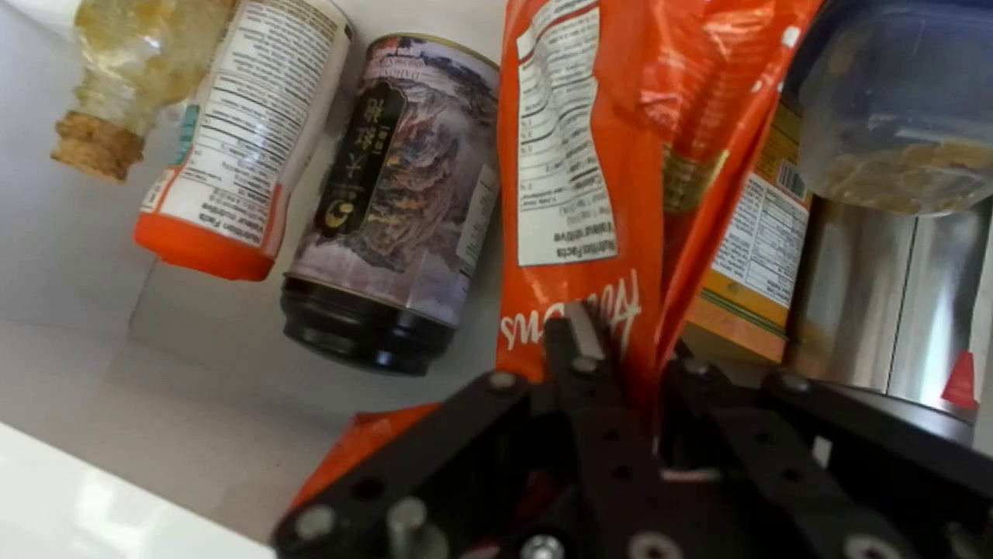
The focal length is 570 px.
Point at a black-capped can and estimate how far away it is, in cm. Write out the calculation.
Pixel: (391, 210)
Opposite edges: (347, 364), (465, 47)
Span in the image = √((465 - 347)² + (364 - 47)²) = 338 px
True span ≈ 16.4 cm
Depth = focal length · true span / span in the image = 570 · 16.4 / 338 = 27.7 cm
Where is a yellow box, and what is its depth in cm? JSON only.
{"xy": [749, 257], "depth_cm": 22.9}
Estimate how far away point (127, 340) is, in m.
0.370
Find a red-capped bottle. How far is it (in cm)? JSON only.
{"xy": [233, 132], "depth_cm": 24.4}
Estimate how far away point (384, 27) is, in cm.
28.2
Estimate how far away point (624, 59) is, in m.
0.150
